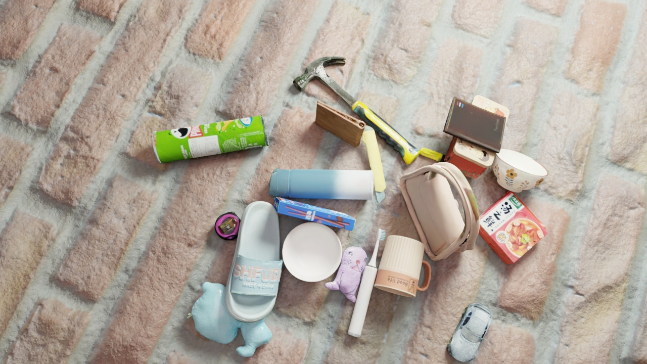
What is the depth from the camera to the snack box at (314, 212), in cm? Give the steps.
Opposite edges: (273, 203), (354, 224)
Real size parallel to the image plane ≈ 16.9 cm
Size in the image = √((354 - 273)² + (224 - 203)²) = 84 px
Focal length ≈ 460 px
Distance = focal length × real size / size in the image = 460 × 16.9 / 84 = 92.5 cm
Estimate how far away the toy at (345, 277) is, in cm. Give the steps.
Opposite edges: (360, 247), (336, 290)
Real size parallel to the image plane ≈ 10.1 cm
Size in the image = √((360 - 336)² + (290 - 247)²) = 49 px
Distance = focal length × real size / size in the image = 460 × 10.1 / 49 = 94.8 cm
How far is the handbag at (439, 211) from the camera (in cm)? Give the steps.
Opposite edges: (426, 165), (460, 252)
Real size parallel to the image plane ≈ 17.9 cm
Size in the image = √((460 - 426)² + (252 - 165)²) = 93 px
Distance = focal length × real size / size in the image = 460 × 17.9 / 93 = 88.5 cm
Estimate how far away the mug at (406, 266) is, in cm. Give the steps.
Opposite edges: (413, 238), (398, 294)
Real size parallel to the image plane ≈ 11.7 cm
Size in the image = √((413 - 398)² + (294 - 238)²) = 58 px
Distance = focal length × real size / size in the image = 460 × 11.7 / 58 = 92.8 cm
